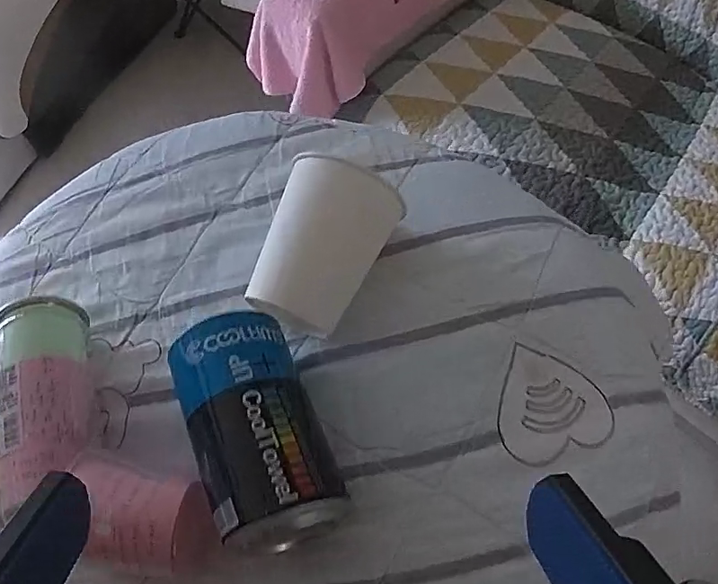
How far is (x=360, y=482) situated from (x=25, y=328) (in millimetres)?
211

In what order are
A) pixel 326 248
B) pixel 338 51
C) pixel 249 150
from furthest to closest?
1. pixel 338 51
2. pixel 249 150
3. pixel 326 248

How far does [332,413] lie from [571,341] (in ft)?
0.451

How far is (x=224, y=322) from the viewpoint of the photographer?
26.5cm

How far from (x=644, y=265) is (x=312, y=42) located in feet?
1.857

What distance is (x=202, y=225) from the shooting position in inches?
14.63

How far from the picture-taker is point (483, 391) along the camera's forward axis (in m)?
0.285

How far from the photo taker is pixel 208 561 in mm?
261

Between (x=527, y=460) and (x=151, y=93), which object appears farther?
(x=151, y=93)

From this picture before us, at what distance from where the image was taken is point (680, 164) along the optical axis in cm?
74.8

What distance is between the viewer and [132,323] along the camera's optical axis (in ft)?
1.124

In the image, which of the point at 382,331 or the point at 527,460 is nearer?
the point at 527,460

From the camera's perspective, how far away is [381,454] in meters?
0.277

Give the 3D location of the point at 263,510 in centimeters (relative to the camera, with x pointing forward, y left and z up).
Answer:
(21.6, 3.9, -9.1)

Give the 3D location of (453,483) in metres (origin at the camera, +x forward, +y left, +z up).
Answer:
(0.264, -0.049, -0.095)

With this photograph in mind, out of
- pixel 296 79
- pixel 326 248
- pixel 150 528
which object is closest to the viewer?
pixel 150 528

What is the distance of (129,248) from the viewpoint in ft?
1.222

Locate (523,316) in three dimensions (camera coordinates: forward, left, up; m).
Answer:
(0.302, -0.092, -0.013)

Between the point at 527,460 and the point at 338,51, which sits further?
the point at 338,51

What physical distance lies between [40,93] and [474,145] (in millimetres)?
1360

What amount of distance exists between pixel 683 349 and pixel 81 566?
72.7 cm

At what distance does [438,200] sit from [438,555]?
21.3 cm

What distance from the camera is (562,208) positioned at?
74.0 cm
